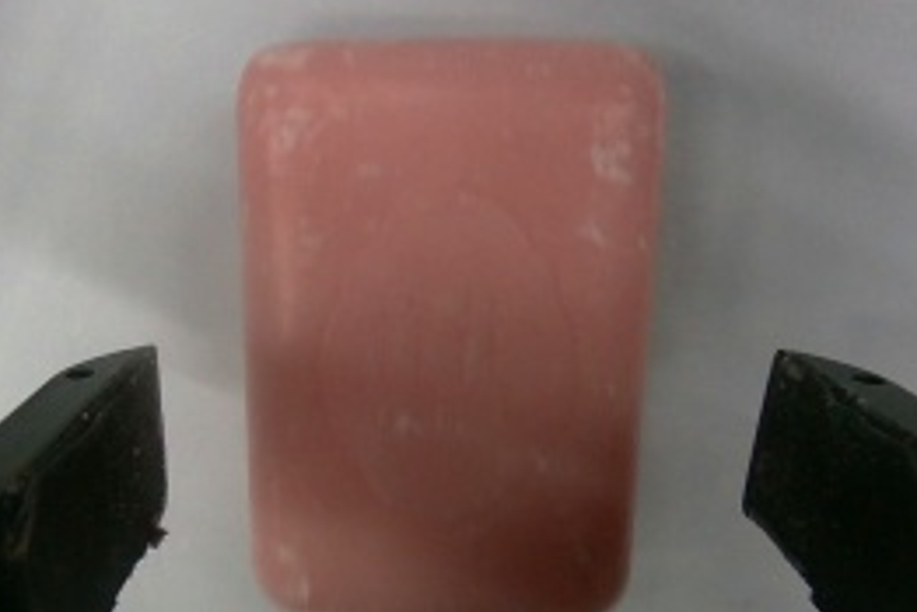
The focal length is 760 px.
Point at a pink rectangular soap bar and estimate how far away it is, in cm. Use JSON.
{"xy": [446, 316], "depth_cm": 9.3}
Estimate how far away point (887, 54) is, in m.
0.113
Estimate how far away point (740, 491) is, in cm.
12.9
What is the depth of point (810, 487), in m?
0.085
